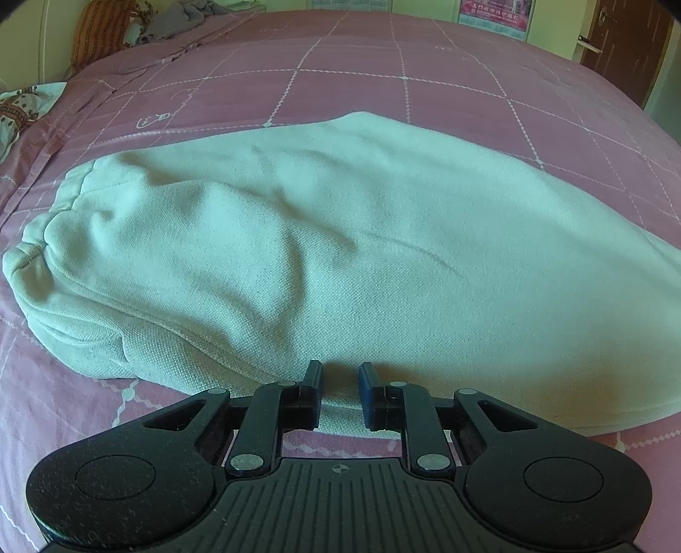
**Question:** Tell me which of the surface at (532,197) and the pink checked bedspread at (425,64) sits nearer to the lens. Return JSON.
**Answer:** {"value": "surface at (532,197)"}

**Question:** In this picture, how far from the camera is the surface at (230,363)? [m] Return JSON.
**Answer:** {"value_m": 0.150}

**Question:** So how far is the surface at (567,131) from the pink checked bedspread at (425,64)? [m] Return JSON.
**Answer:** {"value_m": 0.240}

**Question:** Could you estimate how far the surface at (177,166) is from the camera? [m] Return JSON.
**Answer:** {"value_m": 0.231}

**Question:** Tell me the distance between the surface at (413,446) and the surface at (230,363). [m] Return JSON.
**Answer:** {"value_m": 0.110}

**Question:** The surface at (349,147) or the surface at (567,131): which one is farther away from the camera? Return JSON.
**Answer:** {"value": "surface at (567,131)"}

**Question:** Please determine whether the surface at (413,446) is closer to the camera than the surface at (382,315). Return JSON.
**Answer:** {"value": true}

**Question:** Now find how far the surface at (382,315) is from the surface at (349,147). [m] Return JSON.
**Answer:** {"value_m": 0.159}

